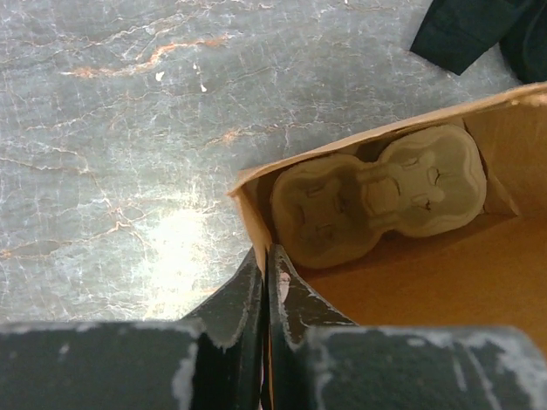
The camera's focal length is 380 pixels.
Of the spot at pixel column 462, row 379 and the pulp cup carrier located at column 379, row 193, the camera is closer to the spot at pixel column 462, row 379.
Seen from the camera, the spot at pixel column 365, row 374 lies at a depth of 0.031 meters.
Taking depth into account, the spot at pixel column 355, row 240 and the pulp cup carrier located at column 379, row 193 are 0.046 meters apart.
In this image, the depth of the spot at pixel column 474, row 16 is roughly 0.378 meters.
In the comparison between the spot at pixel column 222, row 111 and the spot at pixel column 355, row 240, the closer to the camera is the spot at pixel column 355, row 240.
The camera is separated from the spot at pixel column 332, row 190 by 0.327 meters.
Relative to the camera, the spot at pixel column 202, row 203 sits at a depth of 0.408 meters.
